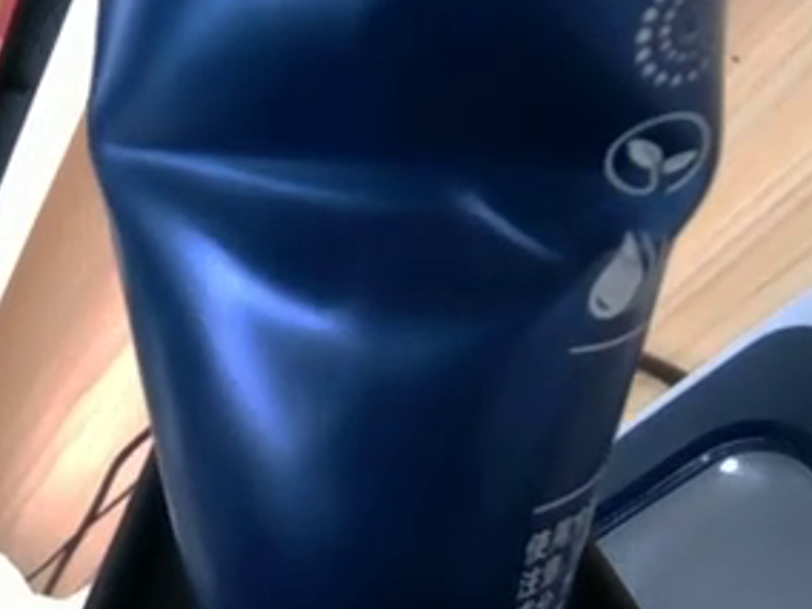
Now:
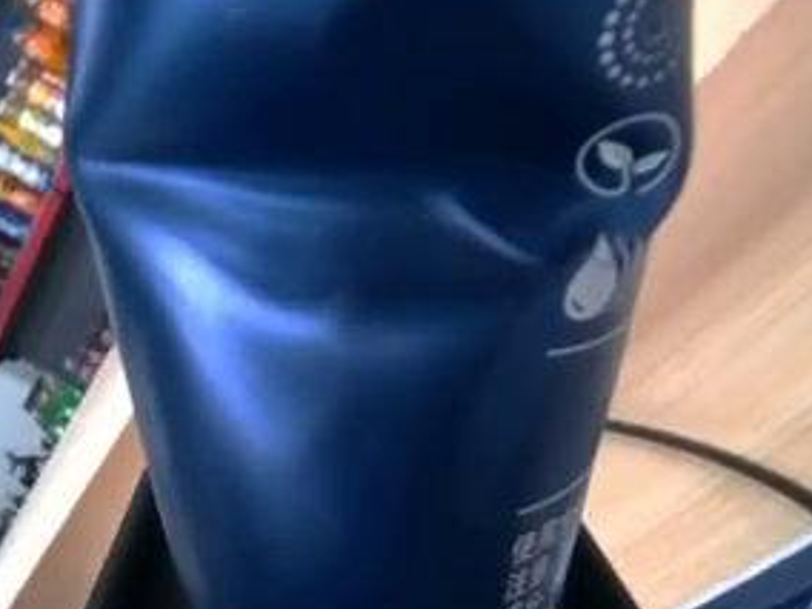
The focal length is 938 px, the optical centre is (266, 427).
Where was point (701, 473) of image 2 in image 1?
hidden
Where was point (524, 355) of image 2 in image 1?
on the gripper
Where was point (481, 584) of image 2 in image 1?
on the gripper
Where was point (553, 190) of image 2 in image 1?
on the gripper
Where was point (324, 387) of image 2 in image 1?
on the gripper
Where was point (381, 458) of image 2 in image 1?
on the gripper
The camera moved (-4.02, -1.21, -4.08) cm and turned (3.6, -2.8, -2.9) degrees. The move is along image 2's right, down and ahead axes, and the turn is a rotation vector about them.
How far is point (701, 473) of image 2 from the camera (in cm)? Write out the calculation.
Same point in image 1: hidden, so can't triangulate
Estimated depth ~ 31.5 cm
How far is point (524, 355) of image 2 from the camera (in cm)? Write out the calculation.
Same point in image 1: it moves with the camera, so can't triangulate
Estimated depth ~ 5.4 cm
